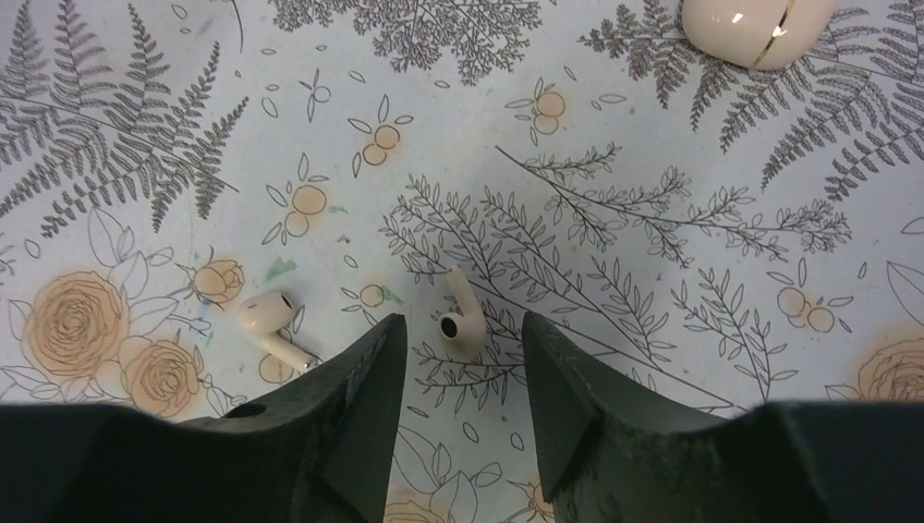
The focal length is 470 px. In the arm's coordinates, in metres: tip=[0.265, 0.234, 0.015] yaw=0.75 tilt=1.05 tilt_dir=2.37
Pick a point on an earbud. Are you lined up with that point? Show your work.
Earbud: pixel (463, 327)
Spot straight below the gripper: (466, 325)
Offset right in the image: about -0.001 m
Offset up in the image: about -0.001 m
Image right, in the arm's axes = (cos(yaw), sin(yaw)) = (cos(0.75), sin(0.75)) = (0.732, 0.682)
Image up, in the arm's axes = (-sin(yaw), cos(yaw)) = (-0.682, 0.732)
Move = offset right * image right + offset up * image up = -0.001 * (0.732, 0.682) + (-0.001) * (-0.682, 0.732) = (0.000, -0.001) m
Target = tip + move = (0.265, 0.234) + (0.000, -0.001) = (0.265, 0.233) m
Length of the move = sqrt(0.000^2 + (-0.001)^2) = 0.001 m
Lined up (within 0.02 m)? 0.001 < 0.02, so yes
